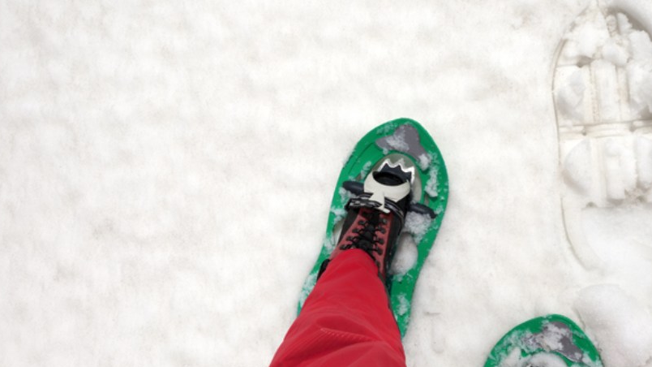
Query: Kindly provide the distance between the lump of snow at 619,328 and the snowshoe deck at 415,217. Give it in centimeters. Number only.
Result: 41.7
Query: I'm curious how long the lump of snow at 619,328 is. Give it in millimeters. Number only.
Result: 170
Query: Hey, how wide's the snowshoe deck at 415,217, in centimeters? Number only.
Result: 20.8
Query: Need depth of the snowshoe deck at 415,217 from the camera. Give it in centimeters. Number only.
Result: 114.7
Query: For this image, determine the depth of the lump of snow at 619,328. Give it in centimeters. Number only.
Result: 108.1
